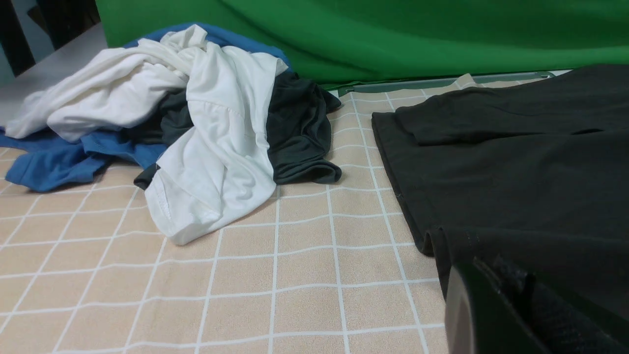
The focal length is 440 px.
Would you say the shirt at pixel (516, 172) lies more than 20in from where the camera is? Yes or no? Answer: No
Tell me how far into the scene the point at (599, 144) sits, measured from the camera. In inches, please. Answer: About 16.3in from the camera.
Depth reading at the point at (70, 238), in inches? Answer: The point at (70, 238) sits about 15.1in away.
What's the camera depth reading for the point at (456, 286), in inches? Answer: That's 4.3in.
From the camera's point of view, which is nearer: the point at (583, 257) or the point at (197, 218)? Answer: The point at (583, 257) is nearer.
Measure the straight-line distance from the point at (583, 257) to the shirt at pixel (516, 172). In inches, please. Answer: Estimated: 5.5in.
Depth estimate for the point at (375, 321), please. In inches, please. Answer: Looks like 11.4in.
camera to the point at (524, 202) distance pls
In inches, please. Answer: Estimated at 14.5in.
